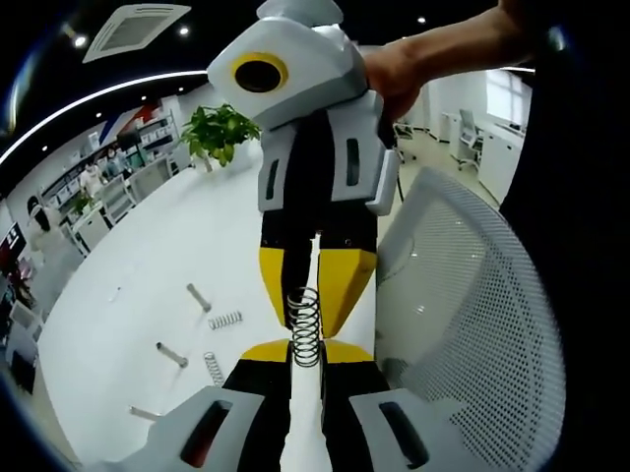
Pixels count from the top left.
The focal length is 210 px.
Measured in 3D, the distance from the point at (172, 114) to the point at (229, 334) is 732.3 centimetres.
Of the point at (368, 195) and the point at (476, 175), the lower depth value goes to the point at (368, 195).
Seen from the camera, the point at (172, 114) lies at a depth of 451.6 centimetres.
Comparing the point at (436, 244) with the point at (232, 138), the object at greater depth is the point at (232, 138).
